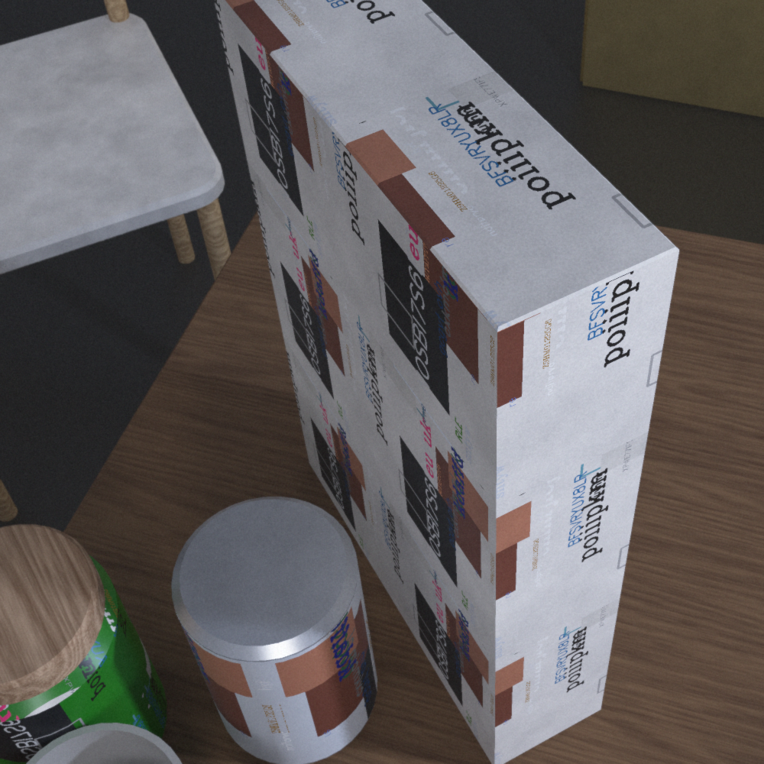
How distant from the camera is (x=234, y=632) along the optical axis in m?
0.44

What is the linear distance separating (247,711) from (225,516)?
80 millimetres

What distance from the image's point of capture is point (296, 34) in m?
0.38

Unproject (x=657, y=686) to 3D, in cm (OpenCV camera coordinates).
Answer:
(12.5, 13.8, 53.1)

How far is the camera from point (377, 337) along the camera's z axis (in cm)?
39.6

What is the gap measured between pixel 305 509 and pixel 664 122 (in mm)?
1776

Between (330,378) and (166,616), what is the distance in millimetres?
165

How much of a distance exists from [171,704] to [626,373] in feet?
1.01

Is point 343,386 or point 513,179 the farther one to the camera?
point 343,386

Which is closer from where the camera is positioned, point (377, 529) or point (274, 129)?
point (274, 129)

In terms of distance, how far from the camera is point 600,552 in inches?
16.15

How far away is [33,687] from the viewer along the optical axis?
431 mm

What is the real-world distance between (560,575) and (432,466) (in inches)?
2.36

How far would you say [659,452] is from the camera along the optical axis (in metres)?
0.61

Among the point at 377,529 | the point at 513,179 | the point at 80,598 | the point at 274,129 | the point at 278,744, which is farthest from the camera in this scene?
the point at 377,529

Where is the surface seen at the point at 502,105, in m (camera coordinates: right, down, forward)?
(0.036, -0.083, 0.348)

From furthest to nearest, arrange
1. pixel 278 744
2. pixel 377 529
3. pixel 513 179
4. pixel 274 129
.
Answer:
pixel 377 529
pixel 278 744
pixel 274 129
pixel 513 179

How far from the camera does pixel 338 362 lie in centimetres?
46.4

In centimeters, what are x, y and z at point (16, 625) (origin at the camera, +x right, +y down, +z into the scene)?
(-13.8, 9.2, 44.0)

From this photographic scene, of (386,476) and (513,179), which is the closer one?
(513,179)

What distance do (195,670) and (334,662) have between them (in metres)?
0.12

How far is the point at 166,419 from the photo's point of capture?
0.65 meters

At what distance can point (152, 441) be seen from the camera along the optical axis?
25.26 inches
